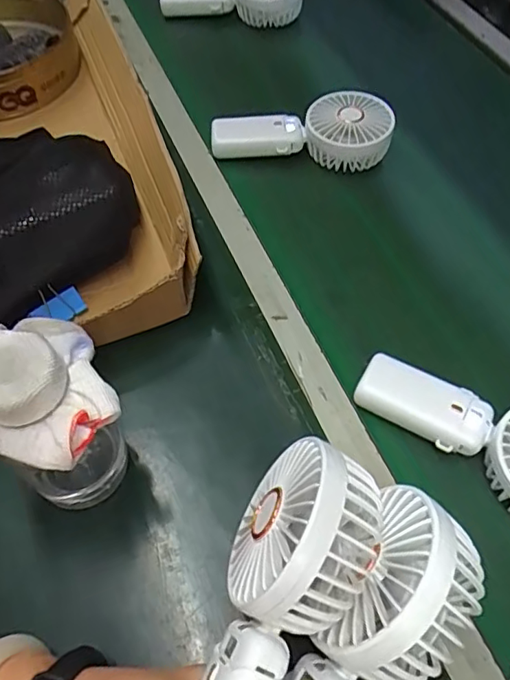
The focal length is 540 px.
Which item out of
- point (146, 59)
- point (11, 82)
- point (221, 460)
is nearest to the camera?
point (221, 460)

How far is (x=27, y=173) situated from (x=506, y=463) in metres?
0.42

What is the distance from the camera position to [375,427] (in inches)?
16.19

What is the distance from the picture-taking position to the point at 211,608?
1.102 ft

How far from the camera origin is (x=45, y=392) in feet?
0.83

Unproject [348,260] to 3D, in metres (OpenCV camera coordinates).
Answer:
(0.086, -0.073, 0.497)

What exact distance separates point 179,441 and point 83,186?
0.730 feet

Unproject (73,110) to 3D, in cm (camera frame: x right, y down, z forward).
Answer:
(-19.6, -24.8, 57.0)

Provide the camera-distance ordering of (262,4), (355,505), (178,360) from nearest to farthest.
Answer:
(355,505) < (178,360) < (262,4)

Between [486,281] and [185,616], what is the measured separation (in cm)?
36.9

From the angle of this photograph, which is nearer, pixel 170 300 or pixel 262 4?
pixel 170 300

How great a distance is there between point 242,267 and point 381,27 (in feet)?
1.86

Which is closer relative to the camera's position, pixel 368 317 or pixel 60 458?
pixel 60 458

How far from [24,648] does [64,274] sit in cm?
24.9

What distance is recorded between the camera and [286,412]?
1.307 feet

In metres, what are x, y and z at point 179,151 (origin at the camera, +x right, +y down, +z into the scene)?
(-0.078, -0.194, 0.549)

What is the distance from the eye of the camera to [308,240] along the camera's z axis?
19.96 inches

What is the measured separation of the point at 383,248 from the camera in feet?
1.67

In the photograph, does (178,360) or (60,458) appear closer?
(60,458)

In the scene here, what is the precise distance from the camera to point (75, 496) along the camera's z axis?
1.122 ft

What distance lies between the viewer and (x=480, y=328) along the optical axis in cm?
46.1

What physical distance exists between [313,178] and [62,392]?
384mm

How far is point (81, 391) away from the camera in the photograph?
272 millimetres
